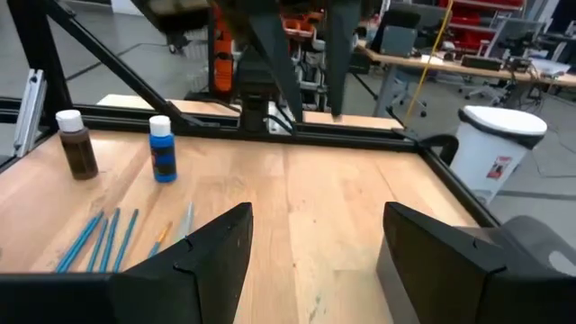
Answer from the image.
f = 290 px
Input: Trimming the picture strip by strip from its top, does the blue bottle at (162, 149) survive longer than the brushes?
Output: no
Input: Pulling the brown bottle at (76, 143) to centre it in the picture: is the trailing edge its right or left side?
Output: left
